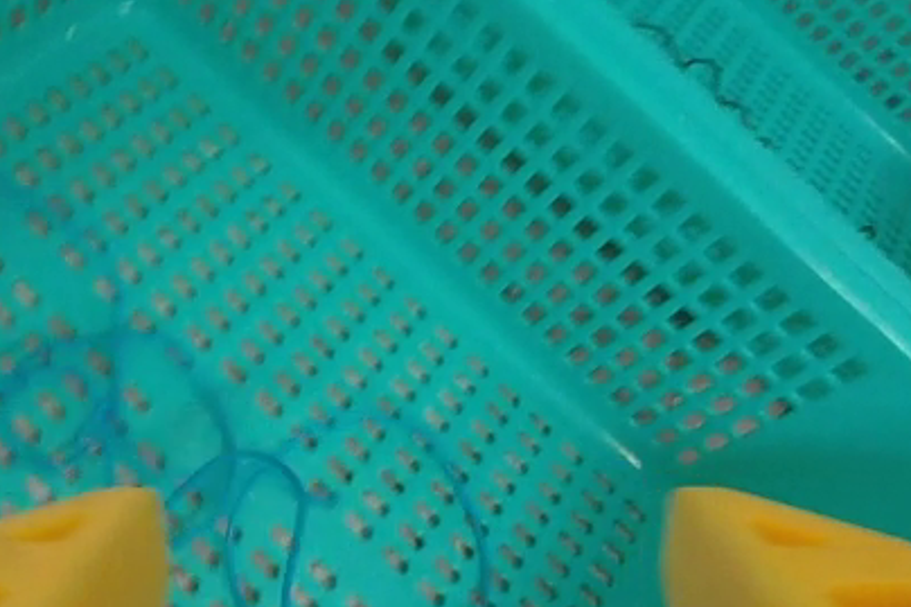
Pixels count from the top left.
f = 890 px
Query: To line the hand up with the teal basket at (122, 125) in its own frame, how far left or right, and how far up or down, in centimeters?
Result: left: 9.9 cm and down: 3.4 cm
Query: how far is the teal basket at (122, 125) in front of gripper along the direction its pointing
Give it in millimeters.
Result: 215 mm
